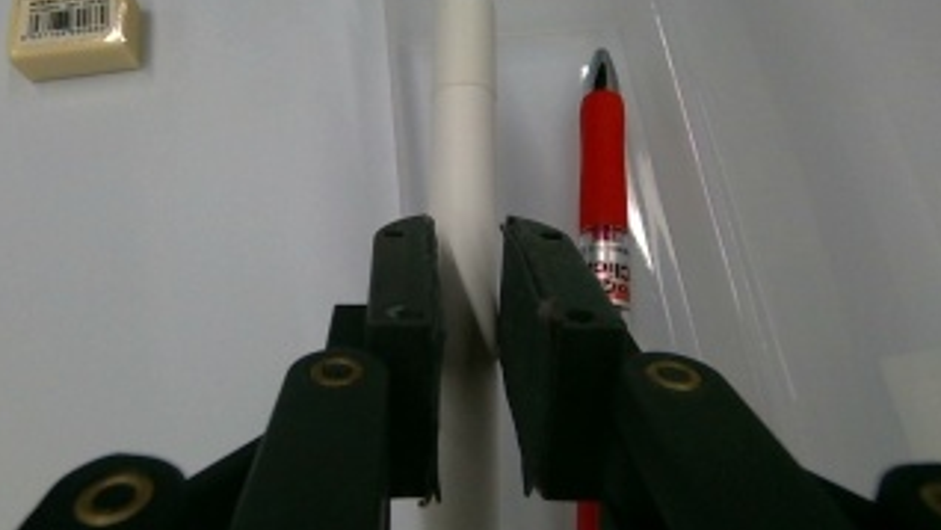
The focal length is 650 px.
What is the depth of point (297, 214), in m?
0.170
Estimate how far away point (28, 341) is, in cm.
15.8
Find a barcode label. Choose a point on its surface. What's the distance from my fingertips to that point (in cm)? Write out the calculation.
Where the fingertips would meet: pixel (452, 259), depth: about 11.2 cm
Barcode label: pixel (69, 16), depth: about 17.9 cm
Ahead = object depth - fingertip depth = 17.9 - 11.2 = 6.7 cm
Right of the fingertips: about -10.2 cm
Down from the fingertips: about -6.4 cm
Straight-line distance = sqrt(ahead^2 + right^2 + down^2) = sqrt(6.7^2 + (-10.2)^2 + (-6.4)^2) = 13.8 cm
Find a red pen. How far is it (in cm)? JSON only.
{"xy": [605, 182], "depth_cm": 15.9}
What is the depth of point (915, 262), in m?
0.162
